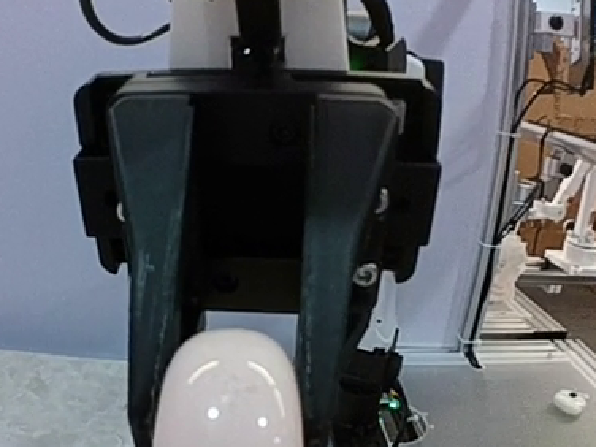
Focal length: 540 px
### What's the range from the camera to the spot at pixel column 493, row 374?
33.5 inches

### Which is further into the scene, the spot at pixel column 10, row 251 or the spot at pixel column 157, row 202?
the spot at pixel column 10, row 251

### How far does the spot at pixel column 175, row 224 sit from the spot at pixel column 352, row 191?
1.4 inches

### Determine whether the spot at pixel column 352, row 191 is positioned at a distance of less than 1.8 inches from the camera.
no

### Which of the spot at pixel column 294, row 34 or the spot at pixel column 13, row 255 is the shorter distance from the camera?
the spot at pixel column 294, row 34

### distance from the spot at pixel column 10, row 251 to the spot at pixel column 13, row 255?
0.4 inches

